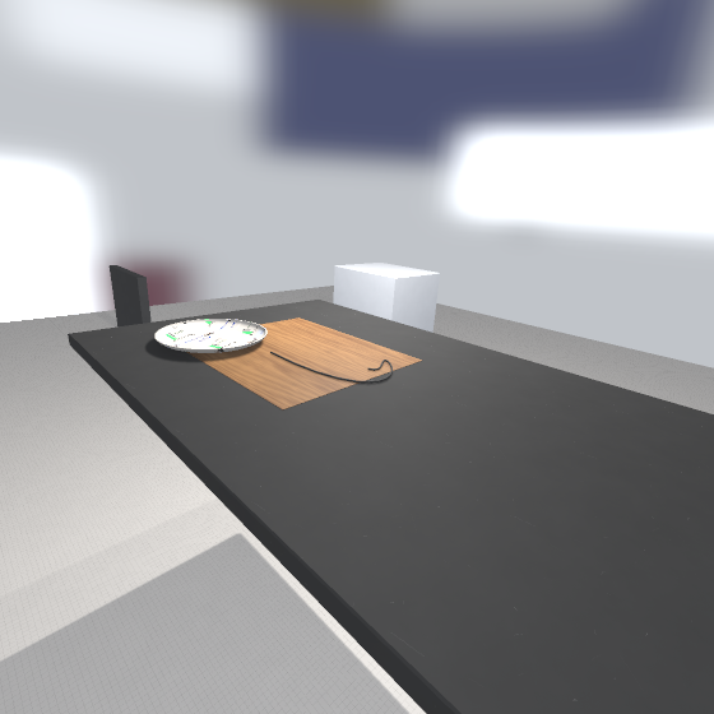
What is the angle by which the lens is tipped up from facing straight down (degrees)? 70
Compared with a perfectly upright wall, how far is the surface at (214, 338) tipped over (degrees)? 90
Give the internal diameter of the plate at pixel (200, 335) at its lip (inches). 9.2
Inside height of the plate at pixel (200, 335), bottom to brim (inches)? 0.7
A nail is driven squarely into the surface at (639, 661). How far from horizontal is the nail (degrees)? 90
